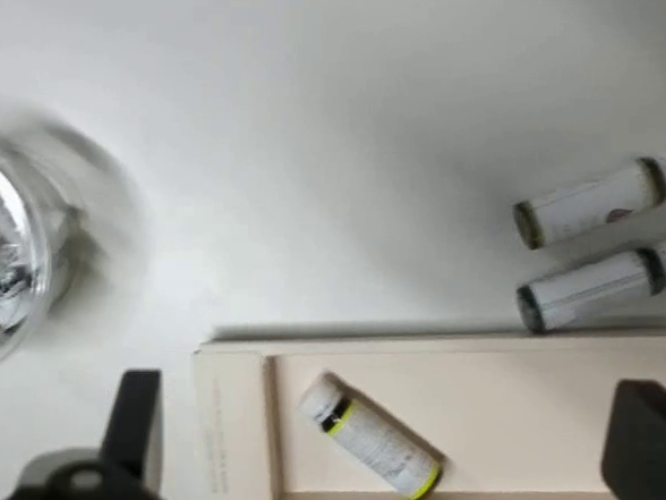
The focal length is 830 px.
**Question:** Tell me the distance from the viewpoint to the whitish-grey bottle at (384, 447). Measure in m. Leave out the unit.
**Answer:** 0.416

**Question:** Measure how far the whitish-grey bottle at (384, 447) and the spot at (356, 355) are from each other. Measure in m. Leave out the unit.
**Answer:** 0.049

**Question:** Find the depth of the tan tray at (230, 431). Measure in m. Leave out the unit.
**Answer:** 0.413

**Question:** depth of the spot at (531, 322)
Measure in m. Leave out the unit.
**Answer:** 0.415

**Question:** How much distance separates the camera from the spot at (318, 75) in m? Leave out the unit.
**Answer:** 0.421

